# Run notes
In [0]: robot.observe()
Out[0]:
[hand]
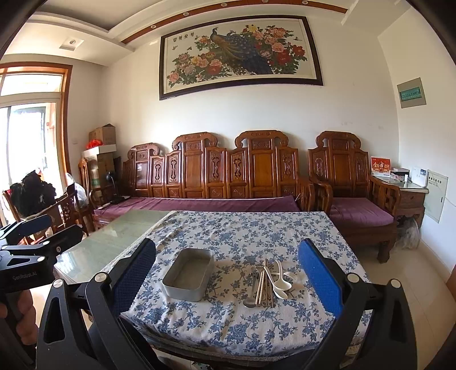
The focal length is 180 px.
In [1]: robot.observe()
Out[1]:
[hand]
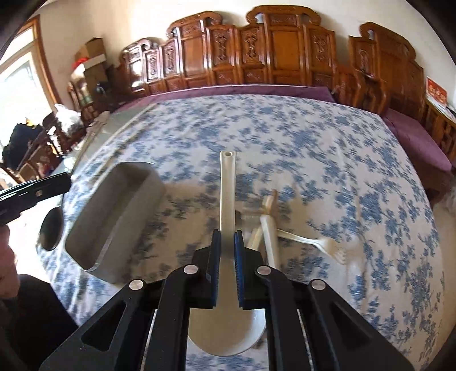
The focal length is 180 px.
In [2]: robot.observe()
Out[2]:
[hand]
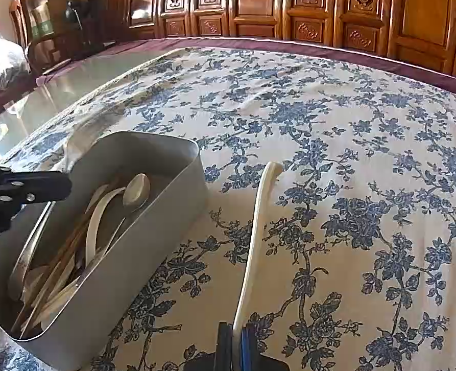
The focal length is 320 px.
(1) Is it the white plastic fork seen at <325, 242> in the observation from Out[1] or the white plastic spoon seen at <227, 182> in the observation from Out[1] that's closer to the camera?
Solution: The white plastic spoon.
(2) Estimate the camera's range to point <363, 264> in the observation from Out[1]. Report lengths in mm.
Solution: 164 millimeters.
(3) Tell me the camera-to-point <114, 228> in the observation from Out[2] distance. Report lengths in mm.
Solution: 271 millimeters.
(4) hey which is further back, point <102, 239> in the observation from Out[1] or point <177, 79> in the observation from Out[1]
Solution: Point <177, 79> in the observation from Out[1].
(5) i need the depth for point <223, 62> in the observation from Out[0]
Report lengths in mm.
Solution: 1504 millimeters.
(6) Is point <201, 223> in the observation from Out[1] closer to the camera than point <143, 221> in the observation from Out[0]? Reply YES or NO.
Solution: YES.
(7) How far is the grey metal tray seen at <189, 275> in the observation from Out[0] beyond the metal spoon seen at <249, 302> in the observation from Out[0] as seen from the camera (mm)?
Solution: 133 millimeters.
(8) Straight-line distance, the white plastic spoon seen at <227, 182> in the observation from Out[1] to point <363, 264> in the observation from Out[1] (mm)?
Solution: 210 millimeters.
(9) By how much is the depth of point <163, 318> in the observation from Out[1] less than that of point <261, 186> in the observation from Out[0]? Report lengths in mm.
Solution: 1607 millimeters.
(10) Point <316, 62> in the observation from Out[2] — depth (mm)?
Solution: 602 millimeters.
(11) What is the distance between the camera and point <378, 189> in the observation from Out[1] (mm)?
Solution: 233 millimeters.
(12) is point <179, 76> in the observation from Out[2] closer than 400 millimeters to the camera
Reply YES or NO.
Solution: NO.
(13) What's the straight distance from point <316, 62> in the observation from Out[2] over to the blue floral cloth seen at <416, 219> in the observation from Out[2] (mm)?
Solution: 454 millimeters.
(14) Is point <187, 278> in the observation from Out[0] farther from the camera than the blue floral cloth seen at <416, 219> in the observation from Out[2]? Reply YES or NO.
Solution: YES.
